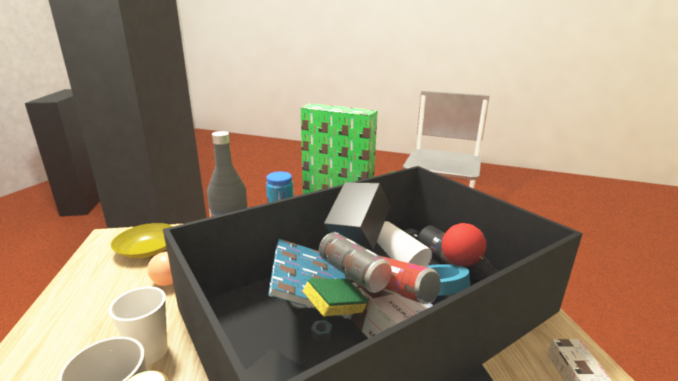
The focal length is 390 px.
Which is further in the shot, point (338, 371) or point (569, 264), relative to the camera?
point (569, 264)

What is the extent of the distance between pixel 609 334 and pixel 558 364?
1.450m

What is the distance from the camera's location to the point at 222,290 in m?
0.768

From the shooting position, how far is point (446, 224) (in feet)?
3.029

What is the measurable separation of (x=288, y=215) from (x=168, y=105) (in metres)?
1.246

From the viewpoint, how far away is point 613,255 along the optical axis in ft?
7.599

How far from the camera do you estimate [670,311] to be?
187.0 cm

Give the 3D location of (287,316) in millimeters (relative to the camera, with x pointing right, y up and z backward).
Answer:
(-95, -230, -714)

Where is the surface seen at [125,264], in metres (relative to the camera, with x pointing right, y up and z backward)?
(-0.473, -0.163, -0.864)

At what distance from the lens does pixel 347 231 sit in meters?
0.723

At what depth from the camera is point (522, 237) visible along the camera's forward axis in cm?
76.1

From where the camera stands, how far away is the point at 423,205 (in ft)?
3.206

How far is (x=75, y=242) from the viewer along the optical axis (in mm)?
2378

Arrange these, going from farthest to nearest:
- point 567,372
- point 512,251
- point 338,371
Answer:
point 512,251 > point 567,372 > point 338,371

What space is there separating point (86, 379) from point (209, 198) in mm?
354

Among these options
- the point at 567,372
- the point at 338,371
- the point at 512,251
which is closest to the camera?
the point at 338,371

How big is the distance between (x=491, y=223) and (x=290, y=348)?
474mm

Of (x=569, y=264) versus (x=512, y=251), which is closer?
(x=569, y=264)

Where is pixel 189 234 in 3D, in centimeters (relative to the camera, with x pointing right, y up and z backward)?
(-26.4, -7.8, -68.9)

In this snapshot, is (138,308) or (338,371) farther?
(138,308)

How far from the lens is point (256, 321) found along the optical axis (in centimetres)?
70.0

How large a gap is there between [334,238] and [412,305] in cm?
17.0

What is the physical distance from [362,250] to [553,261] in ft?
1.041
